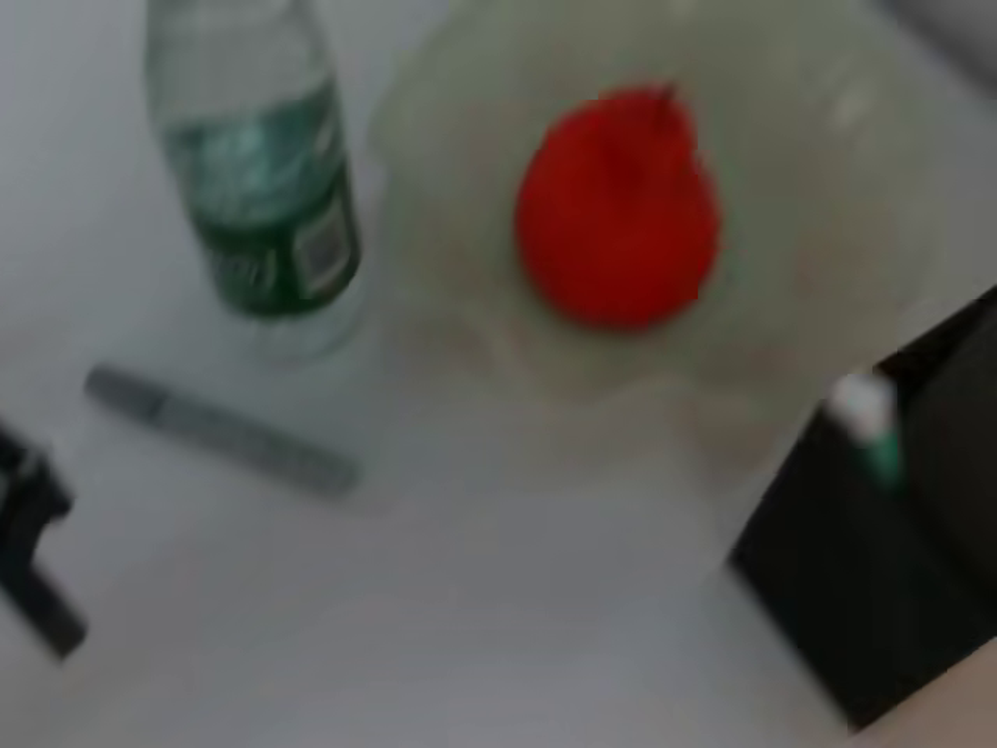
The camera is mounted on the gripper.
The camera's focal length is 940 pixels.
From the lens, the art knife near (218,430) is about 37.1 cm away.
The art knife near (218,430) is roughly 1.8 cm across.
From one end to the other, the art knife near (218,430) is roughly 11.3 cm.
